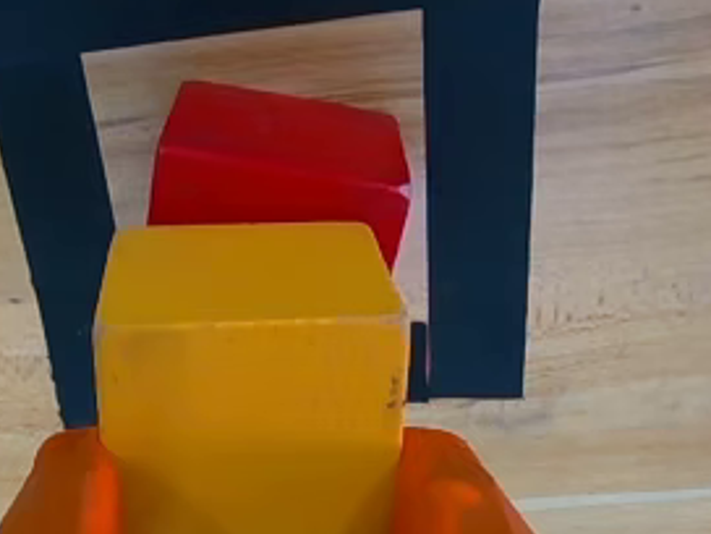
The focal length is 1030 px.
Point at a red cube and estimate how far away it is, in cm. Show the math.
Location: (283, 174)
Edges: (158, 147), (408, 193)
Span in the image = sqrt((408 - 158)^2 + (193 - 147)^2) = 254 px
True span: about 3.9 cm
Distance from the camera = focal length * true span / span in the image = 1030 * 3.9 / 254 = 15.8 cm
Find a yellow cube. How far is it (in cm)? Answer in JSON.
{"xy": [249, 404], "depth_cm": 12.8}
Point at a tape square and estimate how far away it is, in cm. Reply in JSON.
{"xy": [479, 129], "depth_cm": 19.0}
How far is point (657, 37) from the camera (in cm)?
17.9
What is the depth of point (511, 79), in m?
0.185
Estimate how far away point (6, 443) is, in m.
0.240
